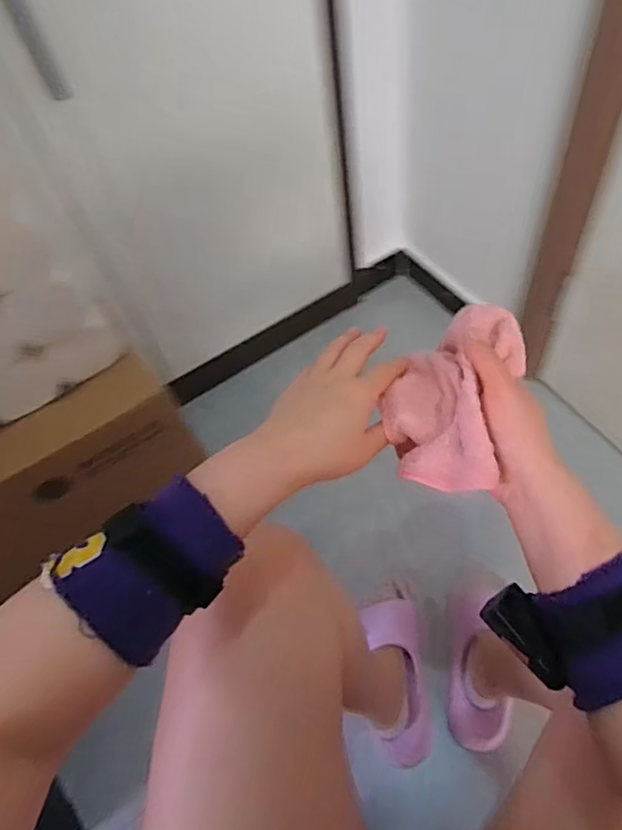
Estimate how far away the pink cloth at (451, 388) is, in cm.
44.0
